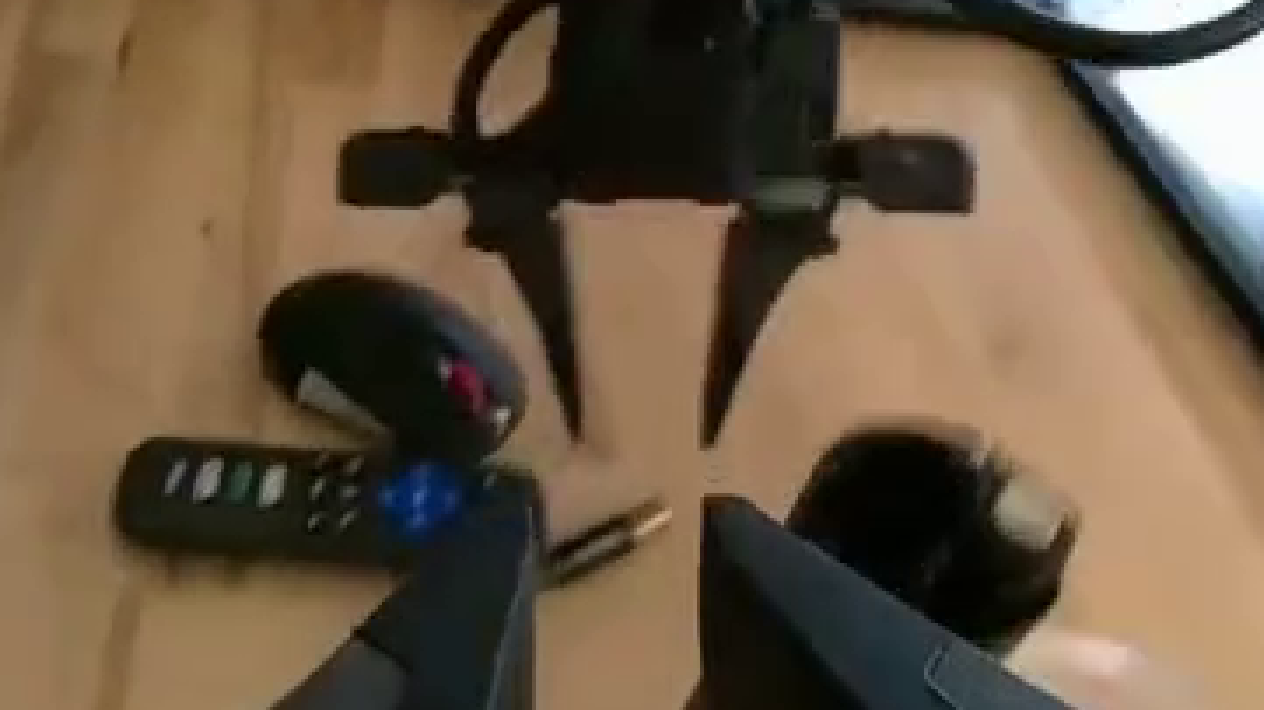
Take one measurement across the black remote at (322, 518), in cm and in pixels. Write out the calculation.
Physical size ≈ 3.6 cm
Edge pixels: (320, 558), (327, 453)
Size in pixels = √((327 - 320)² + (558 - 453)²) = 105 px
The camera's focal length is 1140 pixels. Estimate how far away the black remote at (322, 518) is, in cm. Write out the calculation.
Distance from the camera = focal length · physical size / size in pixels = 1140 · 3.6 / 105 = 39.1 cm
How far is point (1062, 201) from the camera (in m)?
0.599
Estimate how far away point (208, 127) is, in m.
0.523
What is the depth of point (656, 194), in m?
0.302
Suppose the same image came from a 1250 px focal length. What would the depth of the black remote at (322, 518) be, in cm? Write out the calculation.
Distance from the camera = focal length · physical size / size in pixels = 1250 · 3.6 / 105 = 42.9 cm
